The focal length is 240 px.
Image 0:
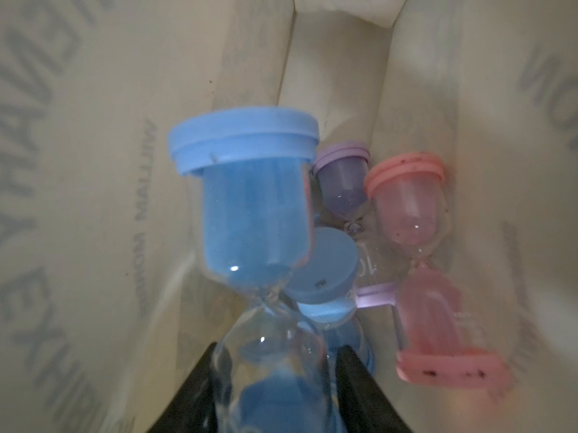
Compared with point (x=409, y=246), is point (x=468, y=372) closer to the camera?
yep
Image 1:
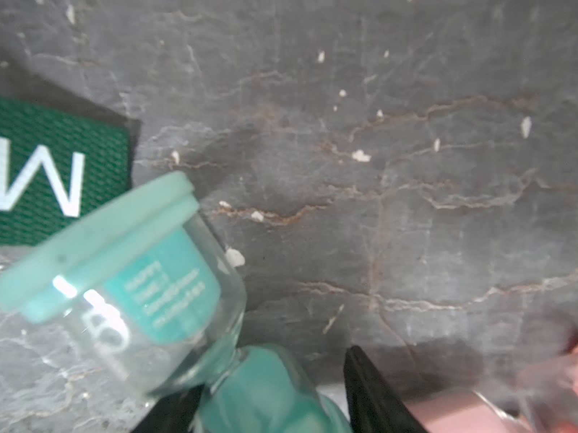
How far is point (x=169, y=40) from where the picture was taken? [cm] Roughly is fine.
7 cm
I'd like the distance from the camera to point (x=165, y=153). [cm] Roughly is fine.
8 cm
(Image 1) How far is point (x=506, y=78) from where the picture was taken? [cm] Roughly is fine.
8 cm
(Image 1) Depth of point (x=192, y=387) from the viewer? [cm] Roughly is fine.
7 cm
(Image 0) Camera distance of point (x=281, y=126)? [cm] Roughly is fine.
7 cm
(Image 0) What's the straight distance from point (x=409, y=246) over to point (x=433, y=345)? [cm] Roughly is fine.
5 cm
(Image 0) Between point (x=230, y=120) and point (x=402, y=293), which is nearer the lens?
point (x=230, y=120)
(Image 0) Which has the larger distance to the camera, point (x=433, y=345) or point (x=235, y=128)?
point (x=433, y=345)
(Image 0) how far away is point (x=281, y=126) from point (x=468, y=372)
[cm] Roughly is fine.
11 cm
